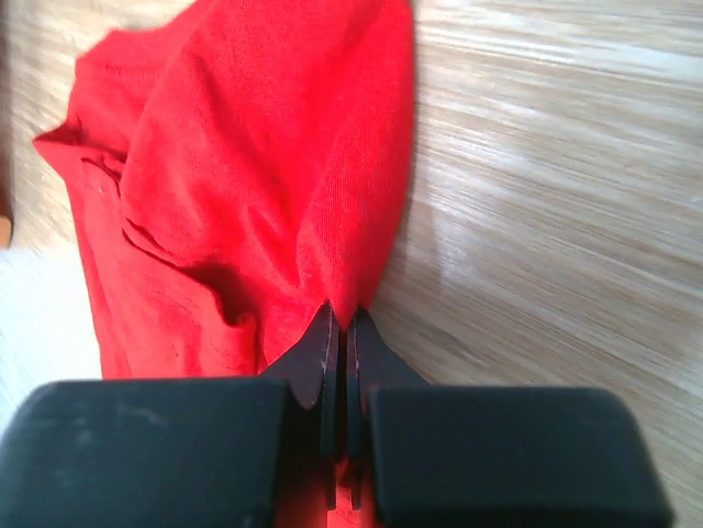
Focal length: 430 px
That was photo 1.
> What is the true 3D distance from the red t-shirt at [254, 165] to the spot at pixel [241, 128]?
Around 1.4 centimetres.
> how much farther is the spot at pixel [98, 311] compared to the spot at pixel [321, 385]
Around 16.6 centimetres.
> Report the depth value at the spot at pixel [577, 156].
Around 10.1 centimetres.
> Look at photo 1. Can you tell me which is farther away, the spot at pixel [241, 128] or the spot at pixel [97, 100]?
The spot at pixel [97, 100].
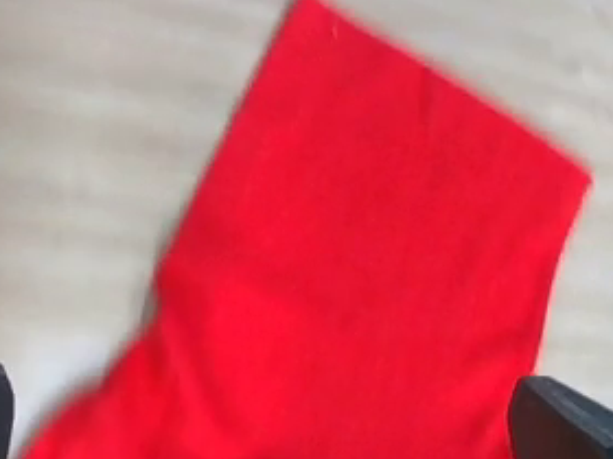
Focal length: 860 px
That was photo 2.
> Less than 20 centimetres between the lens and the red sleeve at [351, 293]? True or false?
False.
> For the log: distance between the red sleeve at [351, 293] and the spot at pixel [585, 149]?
Around 13.6 centimetres.
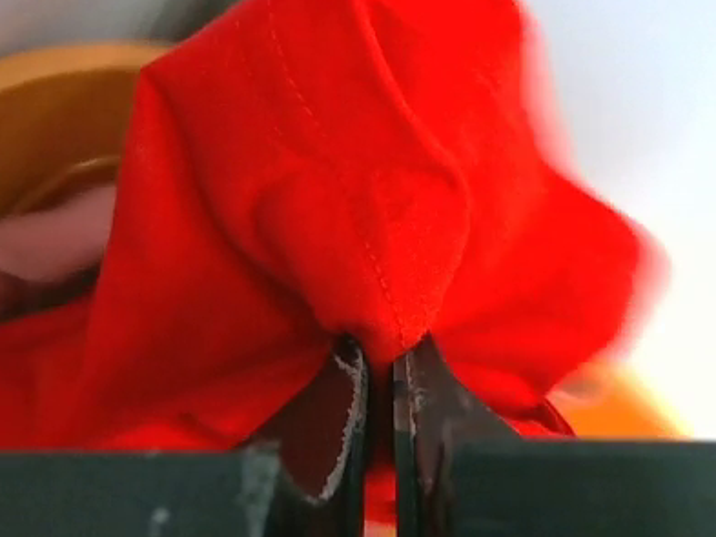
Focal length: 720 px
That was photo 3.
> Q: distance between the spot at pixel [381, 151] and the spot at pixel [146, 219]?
Around 4.8 centimetres.
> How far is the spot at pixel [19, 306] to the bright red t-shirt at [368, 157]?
Around 12.5 centimetres.
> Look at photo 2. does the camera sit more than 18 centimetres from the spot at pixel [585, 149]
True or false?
True.
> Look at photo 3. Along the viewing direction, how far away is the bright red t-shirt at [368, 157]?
Around 13.3 centimetres.
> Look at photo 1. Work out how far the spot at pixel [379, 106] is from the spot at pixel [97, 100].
Around 16.4 centimetres.
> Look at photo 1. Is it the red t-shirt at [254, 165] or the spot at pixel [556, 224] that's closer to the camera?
The spot at pixel [556, 224].
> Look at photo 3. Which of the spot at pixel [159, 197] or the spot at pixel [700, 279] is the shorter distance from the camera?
The spot at pixel [159, 197].
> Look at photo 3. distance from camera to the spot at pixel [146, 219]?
Around 14.2 centimetres.
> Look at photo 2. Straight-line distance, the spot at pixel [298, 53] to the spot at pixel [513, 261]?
Around 13.5 centimetres.
